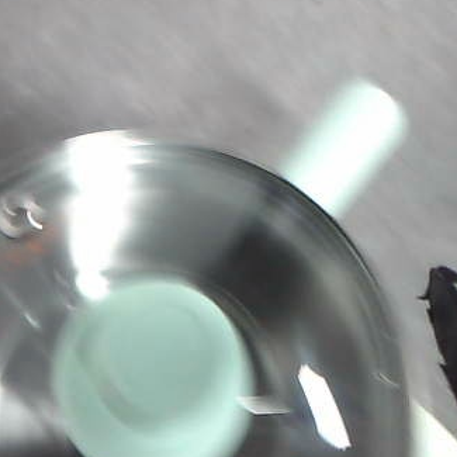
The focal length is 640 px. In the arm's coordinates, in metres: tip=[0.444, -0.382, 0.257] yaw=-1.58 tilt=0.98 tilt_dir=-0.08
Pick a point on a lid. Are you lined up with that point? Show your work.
Lid: at (159, 321)
Where the gripper would land if lowered vertically: (198, 358)
Offset right in the image ~ -0.010 m
Offset up in the image ~ 0.008 m
Image right, in the arm's axes = (cos(yaw), sin(yaw)) = (cos(-1.58), sin(-1.58)) = (-0.009, -1.000)
Image up, in the arm's axes = (-sin(yaw), cos(yaw)) = (1.000, -0.009)
Move = offset right * image right + offset up * image up = -0.010 * (-0.009, -1.000) + 0.008 * (1.000, -0.009) = (0.008, 0.010) m
New position = tip + move = (0.444, -0.382) + (0.008, 0.010) = (0.452, -0.372) m
Distance to move = sqrt(0.008**2 + 0.010**2) = 0.013 m
Lined up (within 0.02 m)? 0.013 < 0.02, so yes
